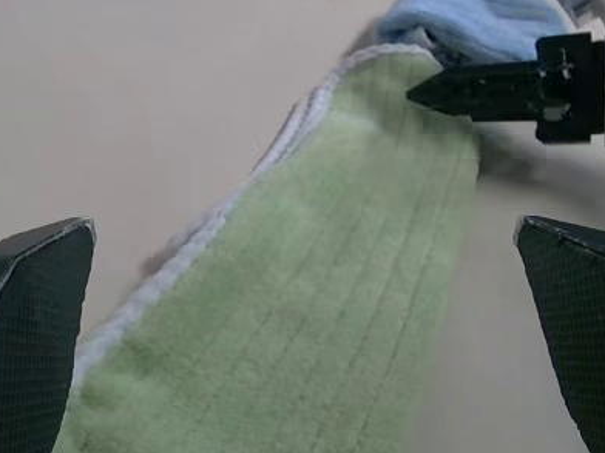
The range from the camera to the strip at x=297, y=339 is 9 inches.
Between pixel x=374, y=204 and pixel x=290, y=116, the one that lies farther from the camera is pixel x=290, y=116.
Pixel x=374, y=204 and the strip at x=297, y=339 sit about 4 inches from each other.
The range from the camera to pixel x=573, y=345 is 4 inches.
